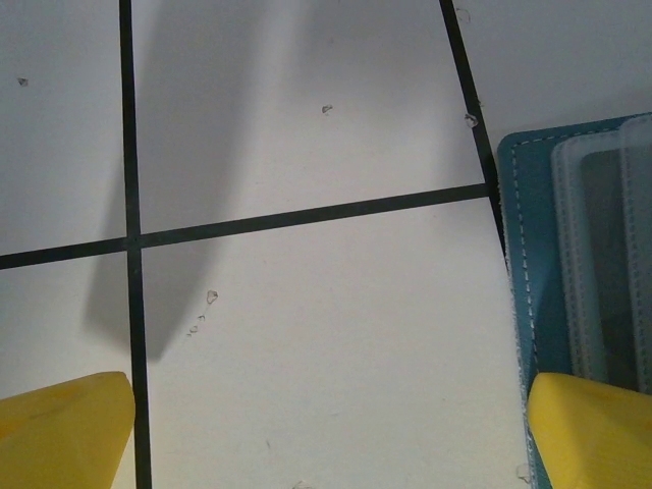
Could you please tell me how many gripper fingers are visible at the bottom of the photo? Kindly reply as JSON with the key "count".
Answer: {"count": 2}
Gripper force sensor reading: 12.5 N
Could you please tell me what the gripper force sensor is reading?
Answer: The gripper force sensor is reading 12.5 N.
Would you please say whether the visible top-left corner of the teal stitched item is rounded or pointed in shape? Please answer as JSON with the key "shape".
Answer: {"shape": "rounded"}
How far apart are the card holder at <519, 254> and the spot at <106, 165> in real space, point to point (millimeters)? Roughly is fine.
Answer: 115
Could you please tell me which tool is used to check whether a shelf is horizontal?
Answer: A spirit level
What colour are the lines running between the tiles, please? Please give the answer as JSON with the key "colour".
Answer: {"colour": "black"}
